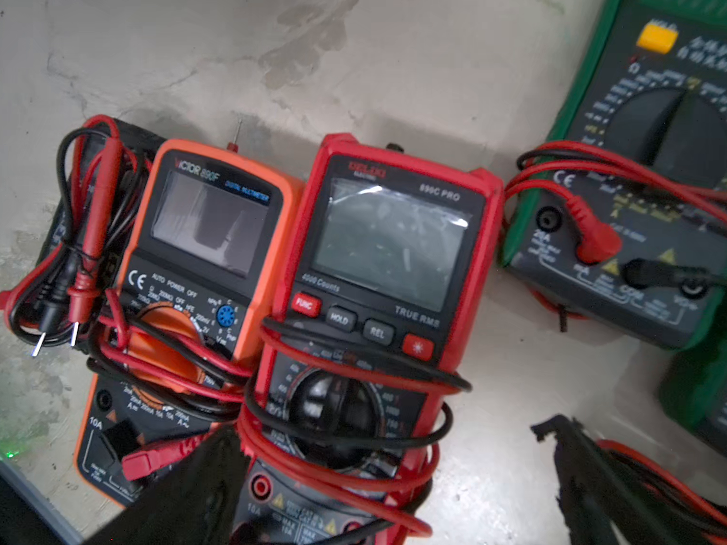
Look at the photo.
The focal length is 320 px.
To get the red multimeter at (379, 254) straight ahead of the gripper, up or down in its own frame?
up
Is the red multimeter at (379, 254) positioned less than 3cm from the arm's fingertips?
no
